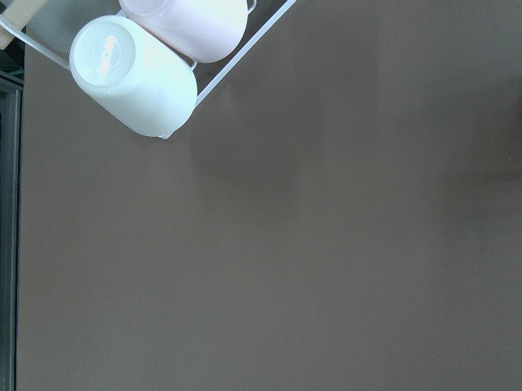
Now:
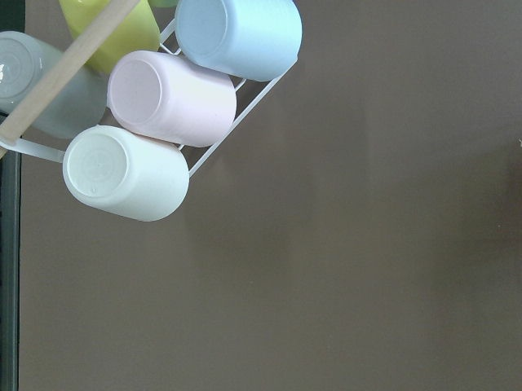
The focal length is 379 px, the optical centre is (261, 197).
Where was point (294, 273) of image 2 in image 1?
[300, 205]
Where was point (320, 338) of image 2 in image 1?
[325, 270]
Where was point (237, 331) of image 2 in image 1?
[241, 262]
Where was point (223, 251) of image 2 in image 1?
[229, 182]
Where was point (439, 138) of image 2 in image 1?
[451, 68]
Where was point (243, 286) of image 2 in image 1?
[248, 217]
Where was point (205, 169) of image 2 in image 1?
[212, 97]
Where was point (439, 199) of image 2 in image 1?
[449, 131]
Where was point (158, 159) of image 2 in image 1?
[167, 59]
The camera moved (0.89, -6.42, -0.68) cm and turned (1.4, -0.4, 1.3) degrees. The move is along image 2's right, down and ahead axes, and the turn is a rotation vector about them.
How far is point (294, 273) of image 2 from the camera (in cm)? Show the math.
Match in image 1: (300, 205)
Lens distortion: small
Corrected for the turn = (300, 205) rotated by (-1.4, 0.4, -1.3) degrees = (303, 213)
Shift in y = 213 - 273 = -60 px
Pixels from centre = 213 - 197 = 16 px
Depth = (focal length × move down - pixels from centre × move ahead) / shift = (379 × (-6.42) - 16 × (-0.68)) / (-60) = (-2433.18 - (-10.88)) / (-60) = -2422.3 / (-60) = 40.4 cm
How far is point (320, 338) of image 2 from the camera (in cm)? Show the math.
Match in image 1: (325, 270)
Lens distortion: small
Corrected for the turn = (325, 270) rotated by (-1.4, 0.4, -1.3) degrees = (330, 278)
Shift in y = 278 - 338 = -60 px
Pixels from centre = 278 - 197 = 81 px
Depth = (focal length × move down - pixels from centre × move ahead) / shift = (379 × (-6.42) - 81 × (-0.68)) / (-60) = (-2433.18 - (-55.08)) / (-60) = -2378.1 / (-60) = 39.6 cm
